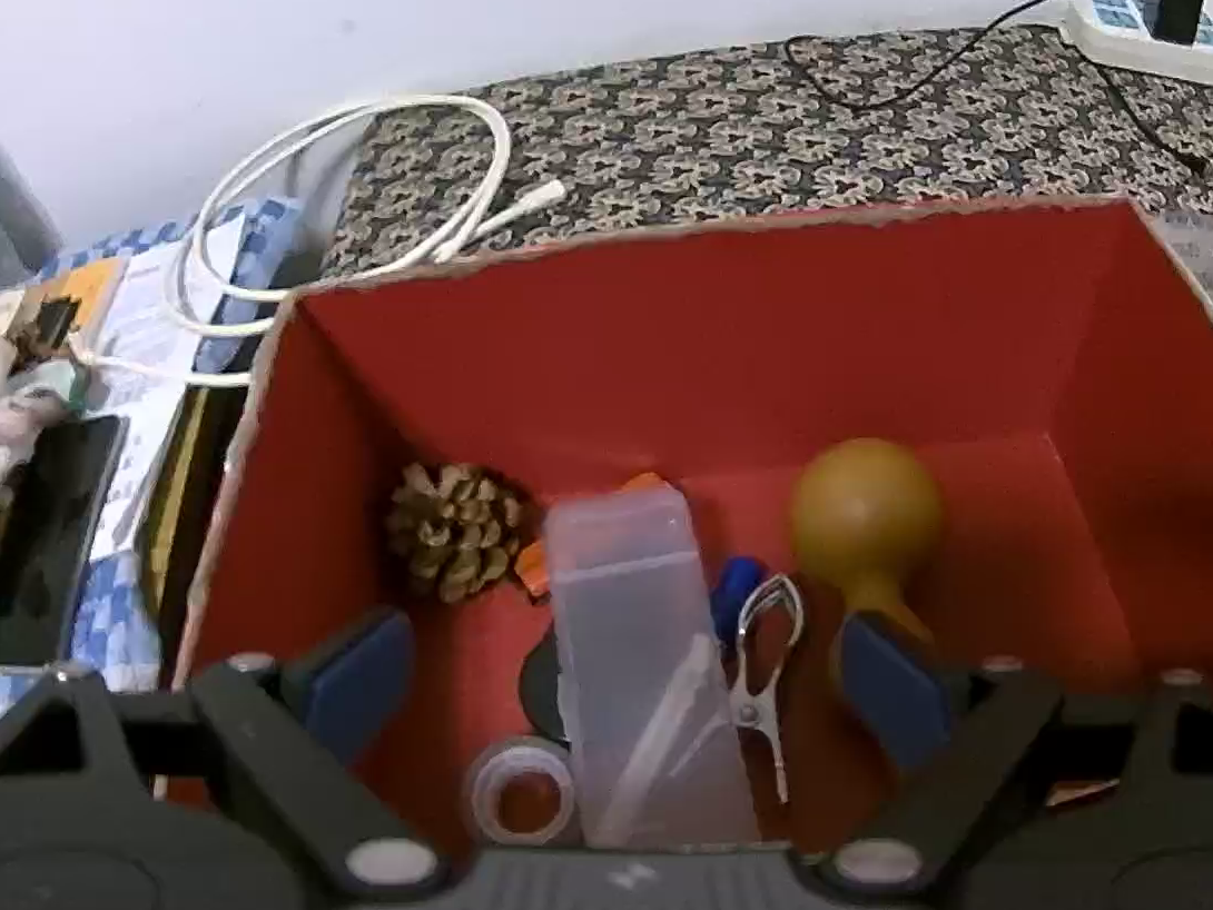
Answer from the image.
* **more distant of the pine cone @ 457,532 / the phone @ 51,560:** phone
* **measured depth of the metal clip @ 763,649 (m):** 0.279
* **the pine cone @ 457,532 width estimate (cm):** 5.2
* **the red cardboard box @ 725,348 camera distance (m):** 0.287
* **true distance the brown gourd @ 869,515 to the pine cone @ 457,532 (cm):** 14.8
